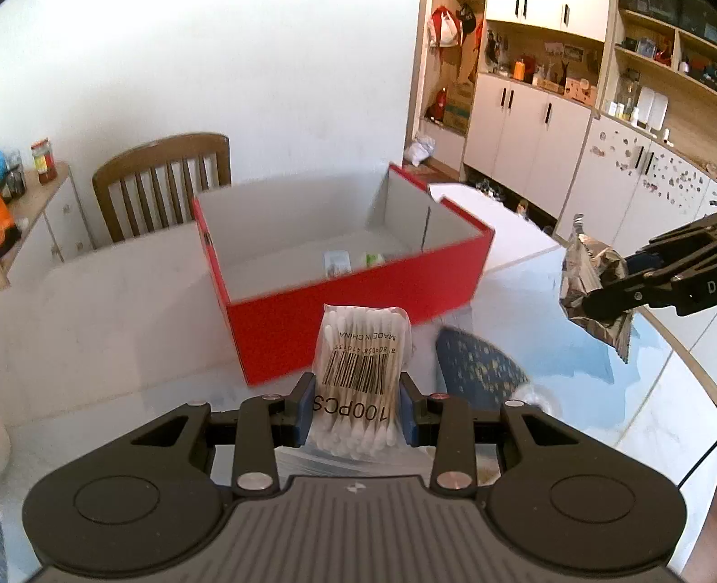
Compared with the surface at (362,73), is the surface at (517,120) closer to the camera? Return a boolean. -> False
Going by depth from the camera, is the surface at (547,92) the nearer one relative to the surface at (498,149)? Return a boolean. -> True
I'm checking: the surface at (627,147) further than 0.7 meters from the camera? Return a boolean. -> True
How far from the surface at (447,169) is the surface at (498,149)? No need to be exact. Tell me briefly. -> Between the surface at (498,149) and the surface at (447,169), the distance is 0.6 meters.
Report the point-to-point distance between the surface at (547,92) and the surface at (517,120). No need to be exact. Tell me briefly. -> The 3D distance between the surface at (547,92) and the surface at (517,120) comes to 0.3 meters.
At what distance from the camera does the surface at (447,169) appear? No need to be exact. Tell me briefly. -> Measured from the camera, the surface at (447,169) is 2.8 meters away.
